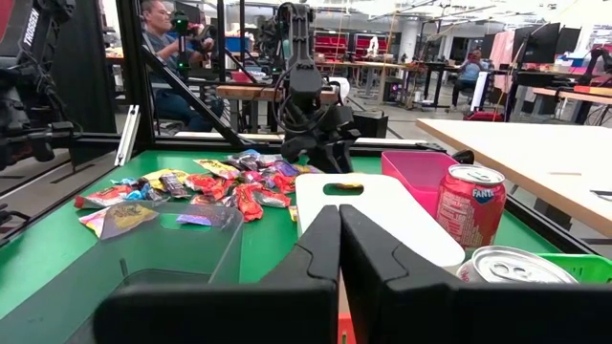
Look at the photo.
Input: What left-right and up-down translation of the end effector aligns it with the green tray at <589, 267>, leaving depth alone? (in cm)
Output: right: 27.7 / down: 14.3
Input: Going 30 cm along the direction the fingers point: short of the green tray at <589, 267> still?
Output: no
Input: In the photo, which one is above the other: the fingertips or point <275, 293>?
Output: the fingertips
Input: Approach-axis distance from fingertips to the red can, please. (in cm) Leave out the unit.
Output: 18.8
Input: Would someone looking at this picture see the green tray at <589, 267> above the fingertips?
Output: no
